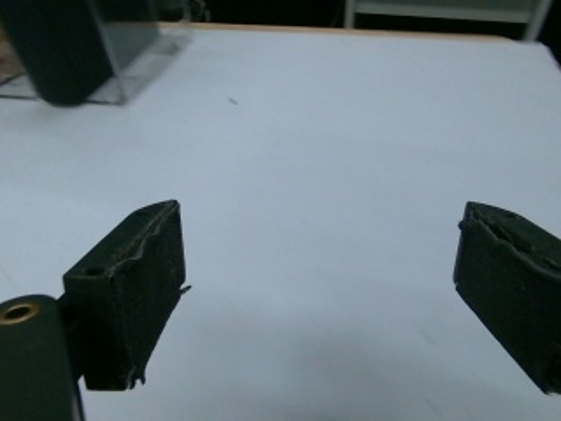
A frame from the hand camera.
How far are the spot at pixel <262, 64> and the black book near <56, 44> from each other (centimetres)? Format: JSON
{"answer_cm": 15.9}

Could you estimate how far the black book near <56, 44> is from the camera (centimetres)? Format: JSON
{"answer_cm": 27.5}

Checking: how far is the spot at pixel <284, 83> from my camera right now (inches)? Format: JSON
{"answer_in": 12.3}

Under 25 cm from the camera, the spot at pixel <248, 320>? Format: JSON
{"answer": true}

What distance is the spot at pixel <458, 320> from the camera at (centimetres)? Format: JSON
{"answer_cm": 15.3}

